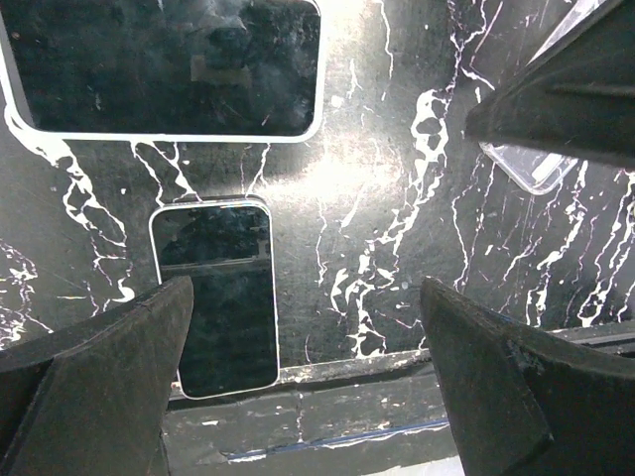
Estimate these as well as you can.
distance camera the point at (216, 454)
Looks like 32.8 cm.
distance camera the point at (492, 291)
Looks like 31.2 cm.
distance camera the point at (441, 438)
Looks like 38.1 cm.
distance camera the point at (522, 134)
Looks like 15.7 cm.
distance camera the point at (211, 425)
Looks like 31.7 cm.
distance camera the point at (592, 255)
Looks like 31.8 cm.
